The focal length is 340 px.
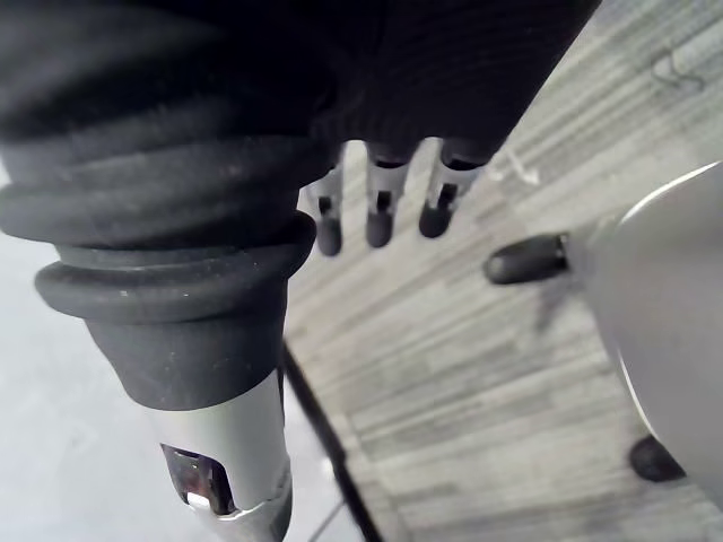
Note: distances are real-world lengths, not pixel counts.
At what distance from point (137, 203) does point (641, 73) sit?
2.060 ft

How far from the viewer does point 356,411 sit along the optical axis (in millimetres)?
741

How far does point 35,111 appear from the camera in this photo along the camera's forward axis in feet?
0.12

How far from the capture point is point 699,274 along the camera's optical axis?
158mm

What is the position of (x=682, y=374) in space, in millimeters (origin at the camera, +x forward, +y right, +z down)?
(159, 156, 41)

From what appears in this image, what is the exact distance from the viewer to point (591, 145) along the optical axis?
0.47 metres

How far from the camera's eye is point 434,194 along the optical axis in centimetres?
16.6

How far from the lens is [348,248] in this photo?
684mm

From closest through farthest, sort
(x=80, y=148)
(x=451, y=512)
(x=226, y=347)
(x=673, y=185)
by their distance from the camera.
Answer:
(x=80, y=148) < (x=226, y=347) < (x=673, y=185) < (x=451, y=512)

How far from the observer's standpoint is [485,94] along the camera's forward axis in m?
0.08

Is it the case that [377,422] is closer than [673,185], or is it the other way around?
[673,185]

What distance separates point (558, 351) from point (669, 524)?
0.938 feet

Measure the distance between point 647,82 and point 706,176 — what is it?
41.1 centimetres

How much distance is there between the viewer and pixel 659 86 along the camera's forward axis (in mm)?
434

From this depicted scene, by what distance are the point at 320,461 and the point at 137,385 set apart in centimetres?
74.8

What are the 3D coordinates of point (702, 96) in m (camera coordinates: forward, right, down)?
(0.416, 0.440, -0.240)

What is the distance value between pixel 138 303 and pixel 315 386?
30.52 inches

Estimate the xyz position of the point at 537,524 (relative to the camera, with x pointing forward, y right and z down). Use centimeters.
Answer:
(58.0, 31.4, 40.4)

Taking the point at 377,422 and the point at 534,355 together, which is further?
the point at 377,422

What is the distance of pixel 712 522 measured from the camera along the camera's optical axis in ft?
1.48

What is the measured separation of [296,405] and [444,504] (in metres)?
0.35

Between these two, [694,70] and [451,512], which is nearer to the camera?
[694,70]

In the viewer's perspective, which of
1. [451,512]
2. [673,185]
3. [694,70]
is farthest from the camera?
[451,512]
